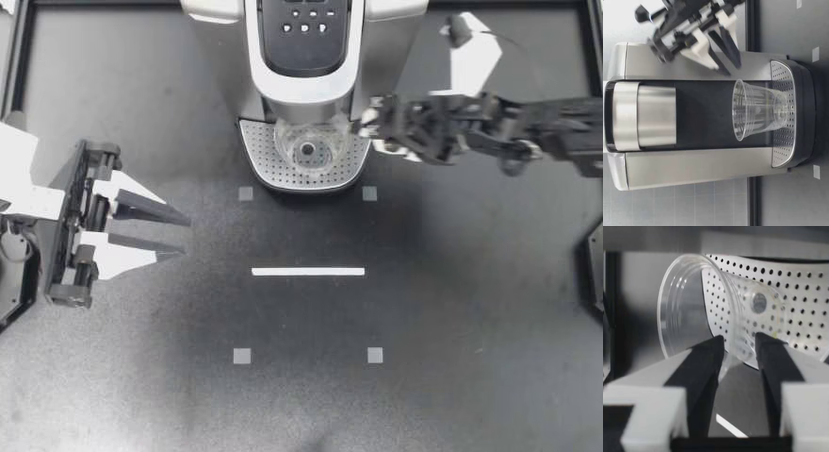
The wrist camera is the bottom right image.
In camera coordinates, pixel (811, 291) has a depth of 0.207 m.
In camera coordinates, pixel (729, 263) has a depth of 0.268 m.
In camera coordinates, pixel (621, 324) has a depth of 0.575 m.
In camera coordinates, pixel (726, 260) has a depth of 0.270 m.
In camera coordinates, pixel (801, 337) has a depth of 0.218 m.
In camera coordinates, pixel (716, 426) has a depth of 0.356 m.
